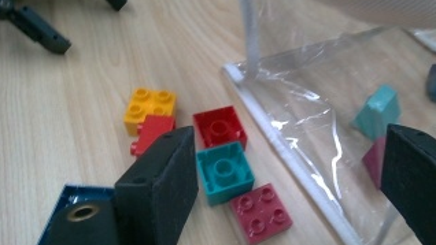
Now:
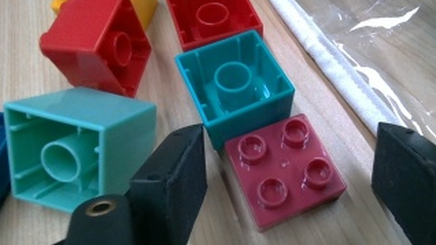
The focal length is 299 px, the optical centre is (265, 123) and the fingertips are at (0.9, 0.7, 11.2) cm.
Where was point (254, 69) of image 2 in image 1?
[235, 164]
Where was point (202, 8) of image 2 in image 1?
[213, 124]
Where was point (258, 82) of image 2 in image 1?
[237, 172]
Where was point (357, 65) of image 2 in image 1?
[298, 150]
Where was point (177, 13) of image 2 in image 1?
[200, 127]
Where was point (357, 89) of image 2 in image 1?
[298, 167]
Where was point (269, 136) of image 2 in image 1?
[253, 196]
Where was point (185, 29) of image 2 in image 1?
[204, 137]
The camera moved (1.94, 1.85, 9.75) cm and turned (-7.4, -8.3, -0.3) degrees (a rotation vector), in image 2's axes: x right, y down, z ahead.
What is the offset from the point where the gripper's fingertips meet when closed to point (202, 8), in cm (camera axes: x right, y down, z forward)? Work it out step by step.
Same point in image 1: (213, 124)
Lens distortion: small
With the camera's turn undone = (213, 124) rotated by (7.4, 8.3, 0.3) degrees = (257, 85)
Parallax in y = 85 - 8 = 77 px
Pixels from centre = 85 - 123 = -38 px
Depth = (focal length * move down - pixels from centre * move ahead) / parallax = (299 * 1.85 - (-38) * 9.75) / 77 = (553.15 - (-370.5)) / 77 = 923.65 / 77 = 12.0 cm
Right of the camera = (x - centre x) * depth / focal length = (202 - 265) * 12.0 / 299 = -2.5 cm
Down from the camera = (y - centre y) * depth / focal length = (8 - 123) * 12.0 / 299 = -4.6 cm
From the fingertips = (right, down, depth) - fingertips = (-2.5, -4.6, 12.0) - (0.9, 0.7, 11.2) = (-3.4, -5.3, 0.8) cm
Would closing now pinch that exact spot? no
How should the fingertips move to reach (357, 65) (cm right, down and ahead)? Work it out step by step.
Same point in image 1: (298, 150)
Lens distortion: small
With the camera's turn undone = (298, 150) rotated by (7.4, 8.3, 0.3) degrees = (343, 112)
Parallax in y = 112 - 65 = 47 px
Pixels from centre = 112 - 123 = -11 px
Depth = (focal length * move down - pixels from centre * move ahead) / parallax = (299 * 1.85 - (-11) * 9.75) / 47 = (553.15 - (-107.25)) / 47 = 660.4 / 47 = 14.1 cm
Right of the camera = (x - centre x) * depth / focal length = (357 - 265) * 14.1 / 299 = 4.3 cm
Down from the camera = (y - centre y) * depth / focal length = (65 - 123) * 14.1 / 299 = -2.7 cm
From the fingertips = (right, down, depth) - fingertips = (4.3, -2.7, 14.1) - (0.9, 0.7, 11.2) = (3.4, -3.4, 2.9) cm
Would closing now pinch that exact spot? no
